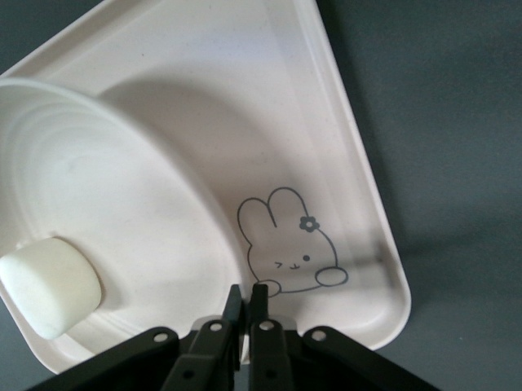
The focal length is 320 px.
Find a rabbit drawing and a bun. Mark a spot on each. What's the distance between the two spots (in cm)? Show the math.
Rabbit drawing: pixel (289, 252), depth: about 17.5 cm
Bun: pixel (51, 286), depth: about 17.5 cm
Difference across the image: about 13.4 cm
Depth difference = 17.5 - 17.5 = 0.0 cm
Total distance = sqrt(difference across the image^2 + depth difference^2) = sqrt(13.4^2 + 0.0^2) = 13.4 cm
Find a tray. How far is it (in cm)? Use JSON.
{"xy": [326, 155], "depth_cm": 15.5}
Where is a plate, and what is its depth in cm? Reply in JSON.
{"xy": [122, 212], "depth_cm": 17.8}
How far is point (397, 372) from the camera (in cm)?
9.1
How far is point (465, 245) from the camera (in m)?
0.150
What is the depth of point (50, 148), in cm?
17.1
